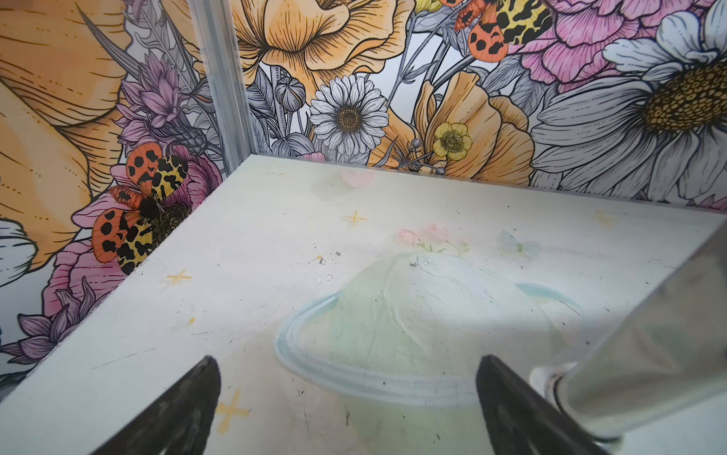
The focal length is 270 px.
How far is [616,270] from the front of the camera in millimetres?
300

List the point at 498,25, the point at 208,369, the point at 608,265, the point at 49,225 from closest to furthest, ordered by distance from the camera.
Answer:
the point at 208,369, the point at 49,225, the point at 608,265, the point at 498,25

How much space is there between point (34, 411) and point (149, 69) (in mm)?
308

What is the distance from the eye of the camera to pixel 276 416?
0.177 m

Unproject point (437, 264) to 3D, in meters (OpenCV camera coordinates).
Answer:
(0.078, 0.037, 0.288)

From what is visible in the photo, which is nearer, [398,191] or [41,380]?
[41,380]

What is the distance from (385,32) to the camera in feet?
1.165

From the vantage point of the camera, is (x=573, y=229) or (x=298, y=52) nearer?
(x=573, y=229)

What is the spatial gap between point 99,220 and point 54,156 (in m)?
0.067

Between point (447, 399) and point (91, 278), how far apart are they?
349 mm

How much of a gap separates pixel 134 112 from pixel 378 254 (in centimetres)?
30.6

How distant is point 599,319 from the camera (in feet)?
0.828

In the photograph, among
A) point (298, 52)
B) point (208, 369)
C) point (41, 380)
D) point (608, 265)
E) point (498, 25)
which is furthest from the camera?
point (298, 52)

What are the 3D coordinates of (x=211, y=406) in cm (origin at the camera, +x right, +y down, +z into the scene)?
(-5.2, 5.7, 8.9)

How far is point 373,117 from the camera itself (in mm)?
424

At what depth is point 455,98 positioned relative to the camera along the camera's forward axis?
39.2 cm

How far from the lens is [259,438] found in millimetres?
168

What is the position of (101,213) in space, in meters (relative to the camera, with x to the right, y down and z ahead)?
(-0.268, -0.014, 0.258)

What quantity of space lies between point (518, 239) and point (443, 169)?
0.584ft

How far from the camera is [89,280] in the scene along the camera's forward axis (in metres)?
0.257

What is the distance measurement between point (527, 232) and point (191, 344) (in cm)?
37.1

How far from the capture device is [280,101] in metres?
0.429

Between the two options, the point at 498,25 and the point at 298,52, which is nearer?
the point at 498,25
